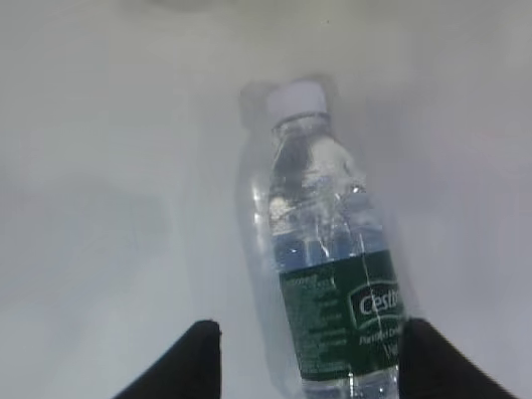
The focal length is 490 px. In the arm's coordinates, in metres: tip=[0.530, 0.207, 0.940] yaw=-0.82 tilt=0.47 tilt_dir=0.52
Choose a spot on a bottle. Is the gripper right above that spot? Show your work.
Bottle: pixel (333, 301)
Spot straight below the gripper: (272, 306)
Offset right in the picture ≈ 0.025 m
Offset up in the picture ≈ 0.007 m
Picture right, in the arm's axes = (cos(yaw), sin(yaw)) = (cos(-0.82), sin(-0.82)) = (0.682, -0.731)
Picture up, in the arm's axes = (-sin(yaw), cos(yaw)) = (0.731, 0.682)
Move = offset right × picture right + offset up × picture up = 0.025 × (0.682, -0.731) + 0.007 × (0.731, 0.682) = (0.022, -0.014) m
Target = tip + move = (0.530, 0.207) + (0.022, -0.014) = (0.552, 0.193) m
Distance to move = √(0.022² + (-0.014)²) = 0.026 m
Lined up (within 0.02 m)? 0.026 ≥ 0.02, so no
